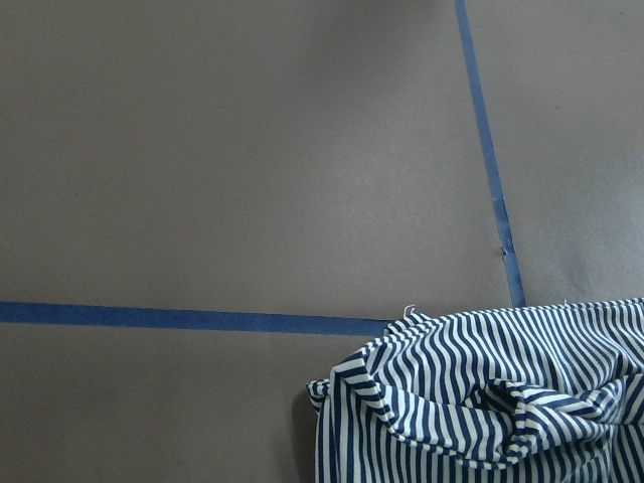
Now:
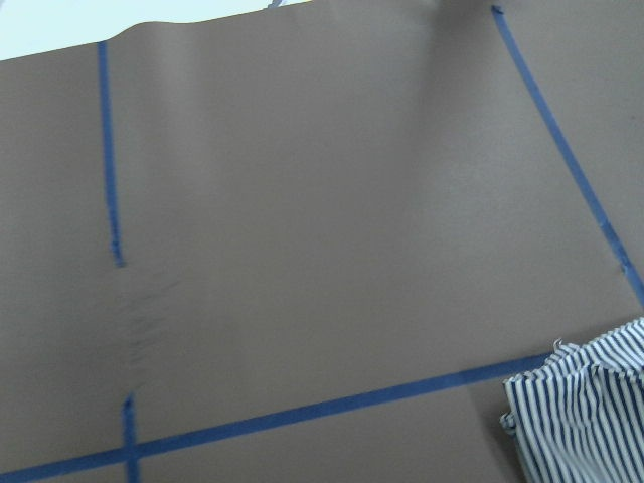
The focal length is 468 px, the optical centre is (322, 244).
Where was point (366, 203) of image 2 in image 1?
[231, 85]
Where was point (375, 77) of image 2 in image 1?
out of view
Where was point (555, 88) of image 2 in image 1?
[489, 49]
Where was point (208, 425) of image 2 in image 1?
out of view
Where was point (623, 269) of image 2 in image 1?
[504, 252]
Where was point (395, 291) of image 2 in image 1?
[229, 195]
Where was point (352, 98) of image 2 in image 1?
out of view
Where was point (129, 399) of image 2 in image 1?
out of view
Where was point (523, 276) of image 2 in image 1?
[392, 226]
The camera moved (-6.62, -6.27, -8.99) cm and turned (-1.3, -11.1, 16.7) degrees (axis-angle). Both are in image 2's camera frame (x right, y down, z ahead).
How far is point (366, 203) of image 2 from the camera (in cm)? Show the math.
Same point in image 1: (231, 85)
Lens distortion: small
With the camera's turn undone = (231, 85) rotated by (1.3, 11.1, -16.7) degrees = (279, 97)
Disparity in y = 97 − 203 = -106 px
Pixels from centre = 97 − 244 = -147 px
Depth = (focal length × move down − pixels from centre × move ahead) ÷ disparity = (468 × (-6.27) − (-147) × (-8.99)) ÷ (-106) = (-2934.36 − 1321.53) ÷ (-106) = -4255.89 ÷ (-106) = 40.1 cm
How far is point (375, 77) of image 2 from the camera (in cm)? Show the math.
Same point in image 1: out of view, so can't triangulate
Depth by eye ≈ 45.4 cm
